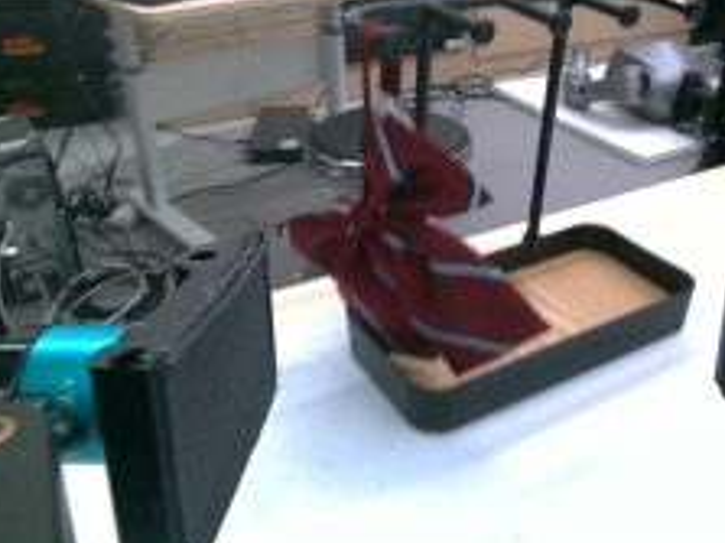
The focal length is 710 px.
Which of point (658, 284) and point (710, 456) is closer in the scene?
point (710, 456)

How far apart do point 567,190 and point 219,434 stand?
2.145m

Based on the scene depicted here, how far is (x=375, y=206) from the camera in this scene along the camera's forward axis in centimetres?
32.9

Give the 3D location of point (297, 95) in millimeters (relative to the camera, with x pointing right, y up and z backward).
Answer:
(-245, 675, -2724)

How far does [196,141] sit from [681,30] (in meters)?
2.520

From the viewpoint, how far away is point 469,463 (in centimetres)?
34.3

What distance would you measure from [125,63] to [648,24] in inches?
105.03

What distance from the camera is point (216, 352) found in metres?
0.083

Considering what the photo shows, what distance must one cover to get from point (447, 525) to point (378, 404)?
0.085 meters

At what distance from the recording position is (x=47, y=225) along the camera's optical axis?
159.7 cm

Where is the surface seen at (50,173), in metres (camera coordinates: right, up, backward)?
(-0.660, 0.209, -1.560)

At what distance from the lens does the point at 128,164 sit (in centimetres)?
230.0

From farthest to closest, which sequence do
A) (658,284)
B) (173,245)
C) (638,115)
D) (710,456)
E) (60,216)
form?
(638,115) > (173,245) > (60,216) > (658,284) > (710,456)

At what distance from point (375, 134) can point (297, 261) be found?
1523 mm

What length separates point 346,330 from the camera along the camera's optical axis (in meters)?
0.441

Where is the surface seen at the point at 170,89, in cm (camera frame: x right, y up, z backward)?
(-48.5, 46.6, -183.7)

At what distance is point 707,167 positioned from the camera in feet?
4.804

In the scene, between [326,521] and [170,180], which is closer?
[326,521]

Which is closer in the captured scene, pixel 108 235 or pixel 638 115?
pixel 108 235

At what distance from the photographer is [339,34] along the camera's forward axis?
1976 millimetres

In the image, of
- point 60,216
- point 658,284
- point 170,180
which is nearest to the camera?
point 658,284

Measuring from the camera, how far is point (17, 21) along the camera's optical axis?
7.984 feet

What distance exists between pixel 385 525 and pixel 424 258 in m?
0.120
